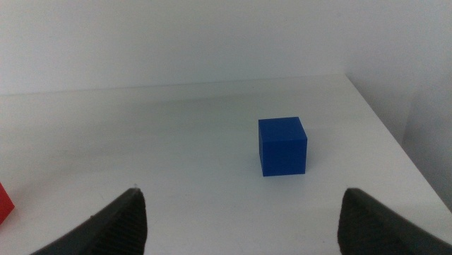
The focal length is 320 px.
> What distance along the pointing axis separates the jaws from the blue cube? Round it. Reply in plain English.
About 23 cm.
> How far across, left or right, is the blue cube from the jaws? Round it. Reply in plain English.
Should be 6 cm to the right.
